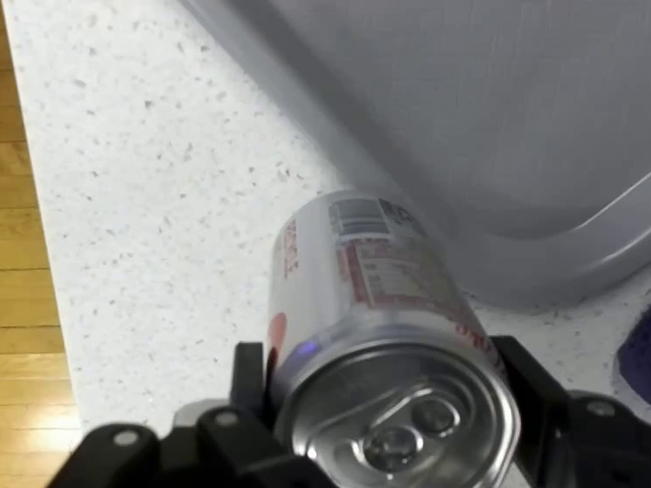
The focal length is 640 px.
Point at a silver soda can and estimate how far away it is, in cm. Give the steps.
Location: (394, 403)
Endpoints: (269, 357), (495, 349)
Apparent size = √((495 − 269)² + (357 − 349)²) = 226 px
Real size ≈ 5.2 cm
Distance from the camera = focal length × real size / apparent size = 640 × 5.2 / 226 = 14.7 cm
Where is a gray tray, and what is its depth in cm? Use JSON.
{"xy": [568, 123], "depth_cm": 22.5}
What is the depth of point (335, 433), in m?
0.145
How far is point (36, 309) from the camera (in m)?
1.220
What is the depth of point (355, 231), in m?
0.186
